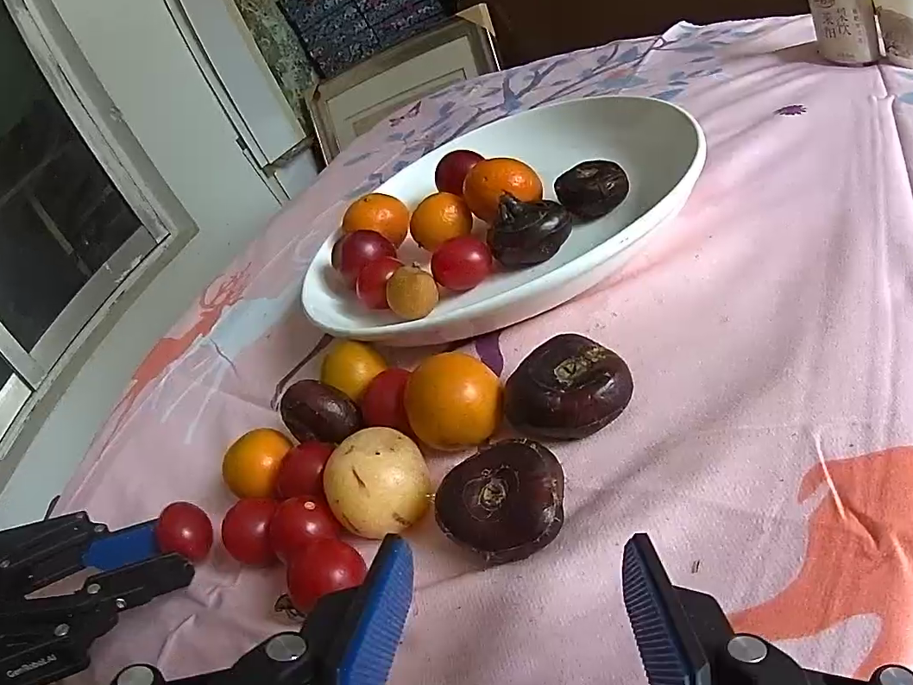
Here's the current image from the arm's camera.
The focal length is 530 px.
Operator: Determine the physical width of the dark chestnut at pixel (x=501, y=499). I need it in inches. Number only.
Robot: 1.6
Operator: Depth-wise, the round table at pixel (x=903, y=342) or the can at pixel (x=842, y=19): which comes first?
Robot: round table
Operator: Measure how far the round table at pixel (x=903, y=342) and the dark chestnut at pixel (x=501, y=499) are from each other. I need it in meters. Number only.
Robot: 0.158
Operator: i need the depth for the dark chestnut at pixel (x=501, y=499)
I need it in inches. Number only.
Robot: 6.4
